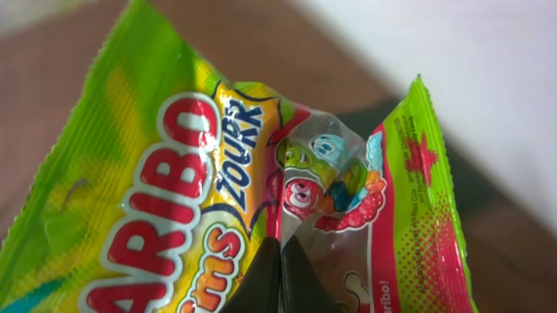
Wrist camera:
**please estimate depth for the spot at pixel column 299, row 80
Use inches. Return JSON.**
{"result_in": 18.7}

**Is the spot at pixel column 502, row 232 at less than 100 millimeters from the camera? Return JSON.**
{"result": false}

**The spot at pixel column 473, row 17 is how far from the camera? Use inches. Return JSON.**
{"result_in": 12.6}

